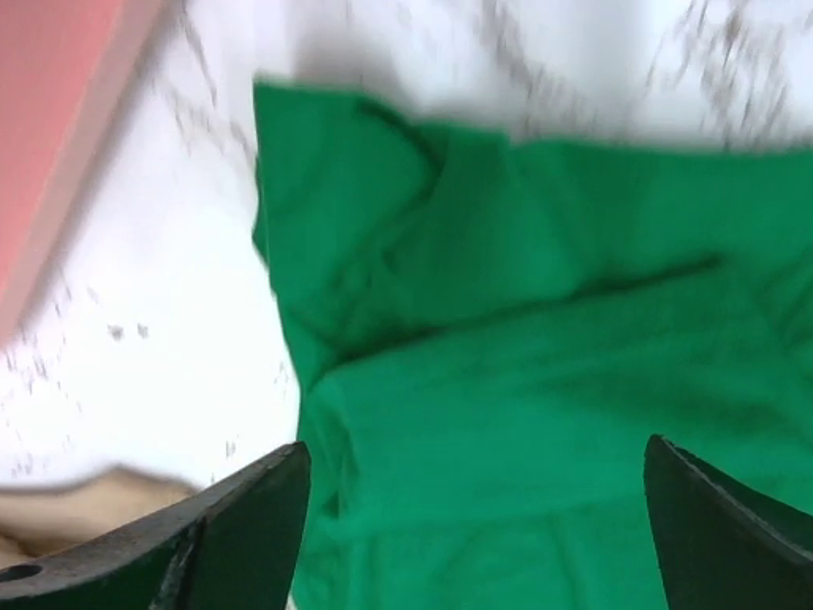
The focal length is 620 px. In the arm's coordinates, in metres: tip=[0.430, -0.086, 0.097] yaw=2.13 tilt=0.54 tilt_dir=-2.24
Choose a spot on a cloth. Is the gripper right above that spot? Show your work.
Cloth: at (15, 527)
Where the gripper would land: (511, 375)
Offset right in the image ≈ -0.259 m
Offset up in the image ≈ -0.110 m
Image right, in the arm's axes = (cos(yaw), sin(yaw)) = (cos(2.13), sin(2.13)) = (-0.531, 0.848)
Image up, in the arm's axes = (-sin(yaw), cos(yaw)) = (-0.848, -0.531)
Move = offset right × image right + offset up × image up = -0.259 × (-0.531, 0.848) + (-0.110) × (-0.848, -0.531) = (0.231, -0.161) m
Goal = tip + move = (0.430, -0.086) + (0.231, -0.161) = (0.661, -0.247) m
Distance to move = √(0.231² + (-0.161)²) = 0.282 m
Lined up (within 0.02 m)? 0.282 ≥ 0.02, so no
